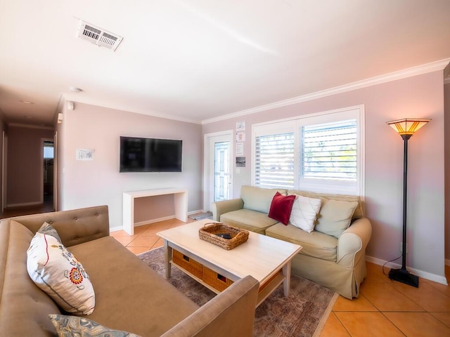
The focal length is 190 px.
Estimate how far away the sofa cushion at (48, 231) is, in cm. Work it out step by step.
Endpoints: (37, 231), (61, 242)
True size ≈ 21.3 cm
Size in the image = √((61 - 37)² + (242 - 231)²) = 26 px
Distance = focal length · true size / size in the image = 190 · 21.3 / 26 = 155.7 cm
